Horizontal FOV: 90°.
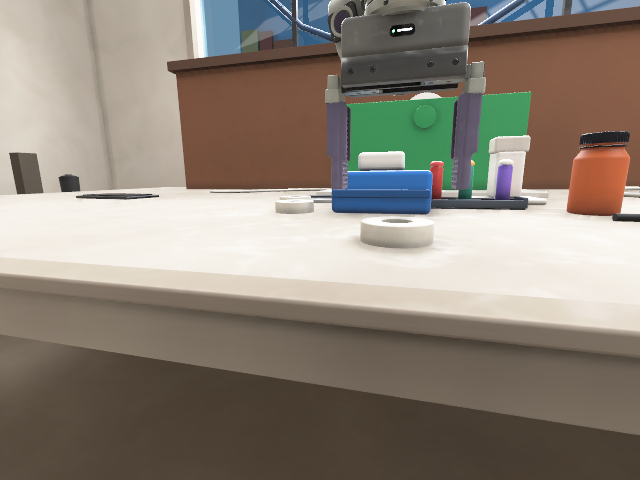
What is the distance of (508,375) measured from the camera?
0.462 feet

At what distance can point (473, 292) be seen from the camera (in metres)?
0.14

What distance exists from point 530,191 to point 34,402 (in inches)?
68.35

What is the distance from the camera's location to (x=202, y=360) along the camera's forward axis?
0.18 metres

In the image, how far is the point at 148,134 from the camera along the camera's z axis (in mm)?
2786

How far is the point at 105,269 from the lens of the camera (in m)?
0.19

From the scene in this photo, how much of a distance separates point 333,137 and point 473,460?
1.04 m

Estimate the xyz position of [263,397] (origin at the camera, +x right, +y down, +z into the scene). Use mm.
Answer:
(-208, 581, 1172)

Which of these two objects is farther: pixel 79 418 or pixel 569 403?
pixel 79 418

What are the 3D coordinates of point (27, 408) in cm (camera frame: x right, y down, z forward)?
(-103.8, 59.8, 112.9)

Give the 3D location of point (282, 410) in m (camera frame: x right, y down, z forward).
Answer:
(-0.130, 0.593, 1.106)

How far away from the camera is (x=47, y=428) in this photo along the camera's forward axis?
1.04 metres

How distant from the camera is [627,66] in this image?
107.4 centimetres

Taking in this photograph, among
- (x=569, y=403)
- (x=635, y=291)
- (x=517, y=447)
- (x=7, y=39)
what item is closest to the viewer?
(x=569, y=403)

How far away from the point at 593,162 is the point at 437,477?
859mm

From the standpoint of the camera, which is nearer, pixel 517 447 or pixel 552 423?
pixel 517 447

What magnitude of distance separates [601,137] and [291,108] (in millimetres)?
1168

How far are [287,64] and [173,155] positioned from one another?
181.0cm

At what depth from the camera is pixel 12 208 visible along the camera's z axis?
2.116ft

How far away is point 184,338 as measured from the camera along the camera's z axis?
18.3 cm

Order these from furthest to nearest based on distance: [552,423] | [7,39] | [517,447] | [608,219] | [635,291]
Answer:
1. [7,39]
2. [552,423]
3. [517,447]
4. [608,219]
5. [635,291]

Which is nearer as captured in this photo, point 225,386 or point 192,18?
point 225,386

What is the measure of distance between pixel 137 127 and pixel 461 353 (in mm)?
3307
